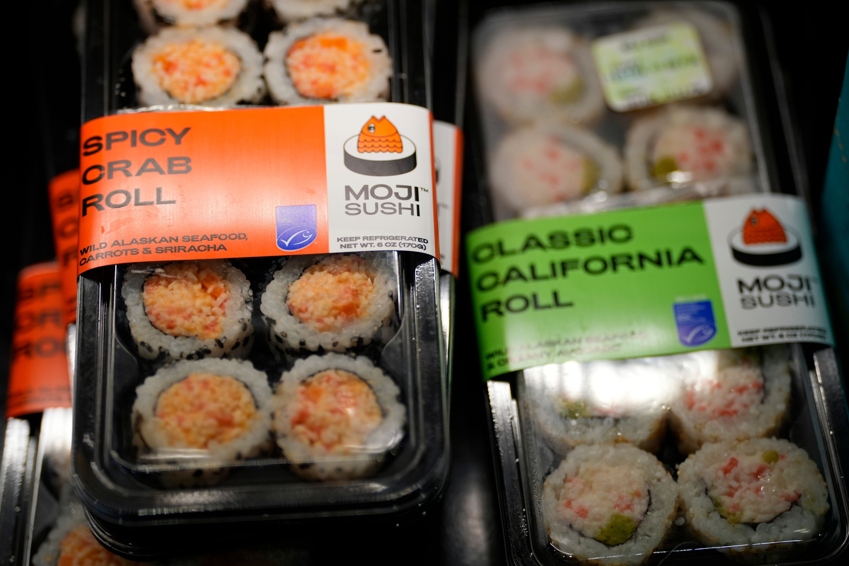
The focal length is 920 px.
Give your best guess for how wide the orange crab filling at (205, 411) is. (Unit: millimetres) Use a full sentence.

A gripper closing on the orange crab filling at (205, 411) needs an opening of about 24 millimeters.

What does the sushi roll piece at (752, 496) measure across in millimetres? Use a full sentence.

For the sushi roll piece at (752, 496), the width is 39 millimeters.

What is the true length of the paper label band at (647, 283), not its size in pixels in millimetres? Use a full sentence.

The longest measurement of the paper label band at (647, 283) is around 100 millimeters.

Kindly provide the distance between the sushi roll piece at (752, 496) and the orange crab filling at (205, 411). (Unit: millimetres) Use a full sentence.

Measured point to point, the sushi roll piece at (752, 496) and the orange crab filling at (205, 411) are 144 millimeters apart.

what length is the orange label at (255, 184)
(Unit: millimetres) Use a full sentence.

The estimated length of the orange label at (255, 184) is 91 millimeters.

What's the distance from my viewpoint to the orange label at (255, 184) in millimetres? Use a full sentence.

The range from the camera to the orange label at (255, 184) is 240 millimeters.

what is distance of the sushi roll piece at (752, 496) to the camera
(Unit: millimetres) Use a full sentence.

Looking through the camera, the sushi roll piece at (752, 496) is about 244 millimeters away.

